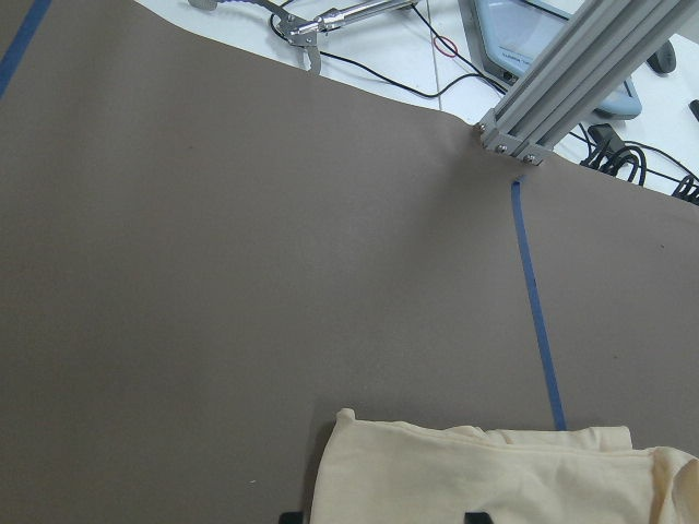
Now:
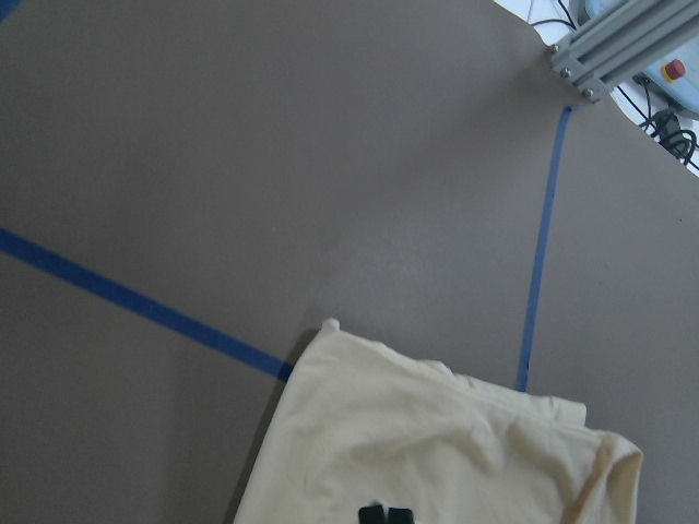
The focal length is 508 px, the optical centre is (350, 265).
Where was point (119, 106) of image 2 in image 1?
[31, 414]
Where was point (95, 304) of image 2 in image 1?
out of view
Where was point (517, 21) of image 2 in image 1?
[434, 114]
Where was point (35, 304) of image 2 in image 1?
out of view
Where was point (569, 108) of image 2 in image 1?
[516, 182]
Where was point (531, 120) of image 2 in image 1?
[484, 211]
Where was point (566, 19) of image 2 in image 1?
[473, 71]
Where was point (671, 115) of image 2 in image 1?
[604, 125]
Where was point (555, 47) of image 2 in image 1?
[481, 126]
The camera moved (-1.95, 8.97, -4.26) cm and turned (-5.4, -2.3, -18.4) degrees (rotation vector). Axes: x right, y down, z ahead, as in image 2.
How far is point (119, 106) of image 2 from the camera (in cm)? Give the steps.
Match in image 1: (31, 414)
Lens distortion: small
With the camera's turn undone = (31, 414) rotated by (5.4, 2.3, 18.4) degrees = (41, 261)
Disparity in y = 261 − 106 = 155 px
Pixels from centre = 261 − 265 = -4 px
Depth = (focal length × move down − pixels from centre × move ahead) / disparity = (508 × 8.97 − (-4) × (-4.26)) / 155 = (4556.76 − 17.04) / 155 = 4539.72 / 155 = 29.3 cm
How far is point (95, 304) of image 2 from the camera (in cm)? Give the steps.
Match in image 1: out of view, so can't triangulate
Estimated depth ≈ 25.8 cm
